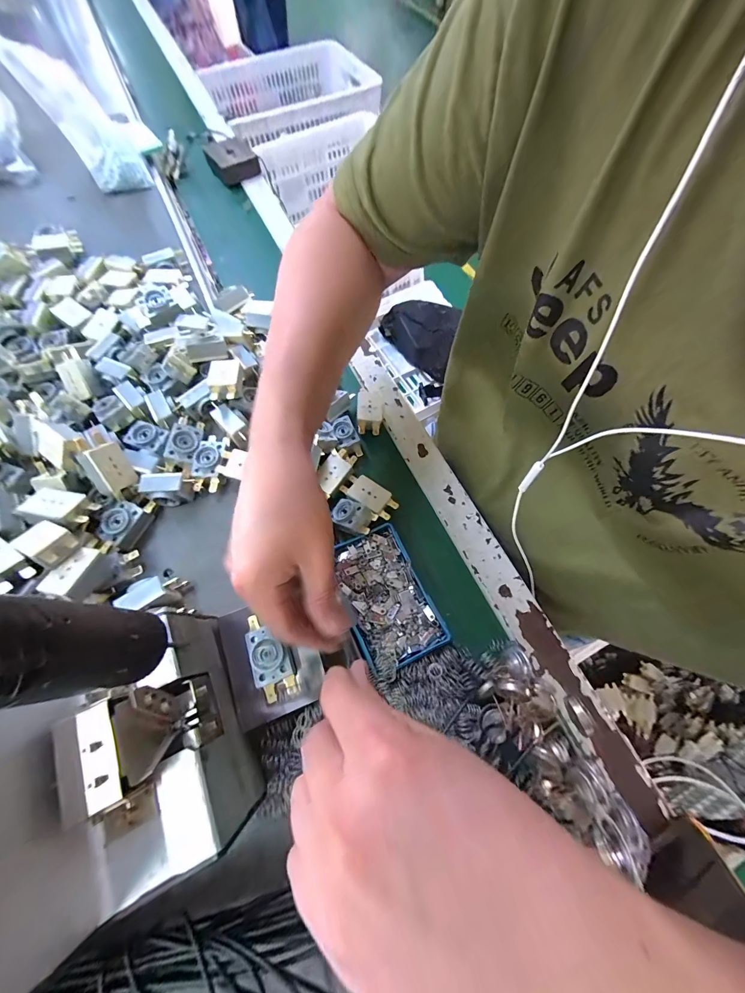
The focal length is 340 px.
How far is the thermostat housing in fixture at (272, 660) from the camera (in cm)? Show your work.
Edge pixels: (254, 615), (275, 705)
Physical span ~ 6.7 cm
Span in pixels = sqrt((275 - 254)**2 + (705 - 615)**2) = 92 px
Distance = focal length * physical span / span in pixels = 340 * 6.7 / 92 = 24.8 cm
